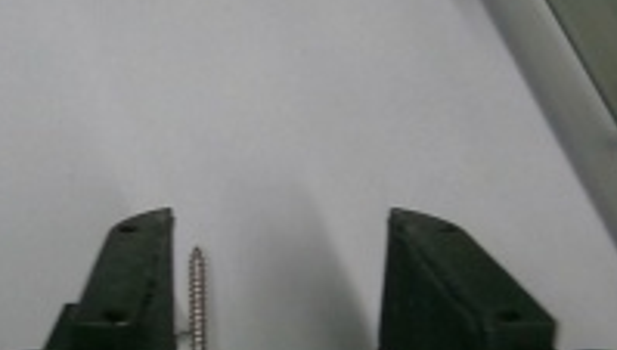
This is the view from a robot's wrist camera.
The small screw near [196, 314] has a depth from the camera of 12 cm.
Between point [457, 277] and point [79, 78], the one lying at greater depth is point [79, 78].
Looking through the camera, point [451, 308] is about 8 cm away.
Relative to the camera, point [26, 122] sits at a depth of 13 cm.
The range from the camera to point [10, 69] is 13 cm.
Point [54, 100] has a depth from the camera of 13 cm.
